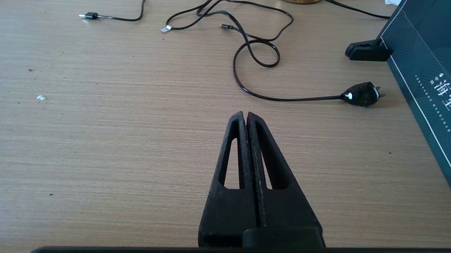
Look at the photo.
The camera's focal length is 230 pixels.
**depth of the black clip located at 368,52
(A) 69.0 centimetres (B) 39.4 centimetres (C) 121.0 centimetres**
(B) 39.4 centimetres

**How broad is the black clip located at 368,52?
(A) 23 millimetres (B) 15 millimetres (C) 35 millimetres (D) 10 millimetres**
(C) 35 millimetres

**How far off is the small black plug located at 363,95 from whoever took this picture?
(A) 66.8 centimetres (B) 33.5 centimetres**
(B) 33.5 centimetres

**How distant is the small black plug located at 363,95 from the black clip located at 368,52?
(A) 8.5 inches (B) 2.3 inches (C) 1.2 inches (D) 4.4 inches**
(D) 4.4 inches

